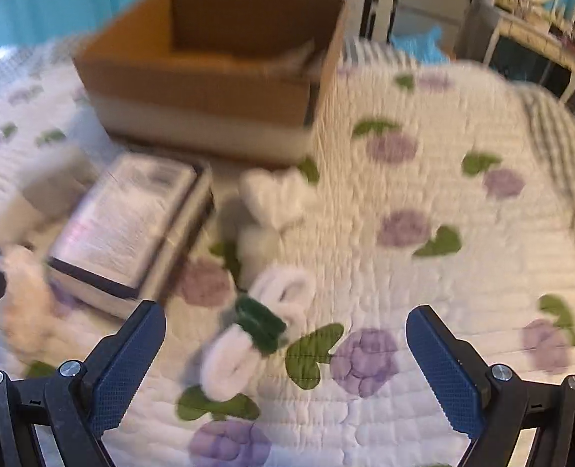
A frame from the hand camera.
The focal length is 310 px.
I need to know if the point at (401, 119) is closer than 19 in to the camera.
Yes
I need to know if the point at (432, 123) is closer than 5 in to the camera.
No
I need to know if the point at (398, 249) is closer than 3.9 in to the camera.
No
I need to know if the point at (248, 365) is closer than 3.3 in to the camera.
No
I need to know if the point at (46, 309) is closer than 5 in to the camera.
No
